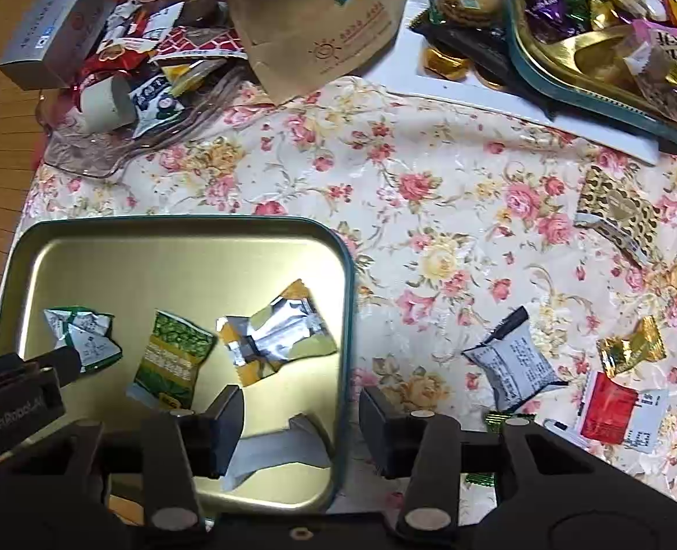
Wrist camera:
Identify the one closer to the camera: pixel [3, 409] or pixel [216, 317]. Answer: Pixel [3, 409]
Tell me how far into the scene pixel [603, 437] sits, measured from the camera. Use cm. Answer: 24.6cm
From this vantage point, how far off is pixel [563, 107]? Use cm. Answer: 28.2cm
Judging from the image, how far is pixel [225, 365] from pixel [3, 409]? Use cm. Answer: 20.0cm
Find the depth of pixel [626, 310]. Use cm. Answer: 26.6cm
Give the 3D distance separating pixel [603, 437] and pixel [337, 400]. Use cm. Answer: 19.3cm
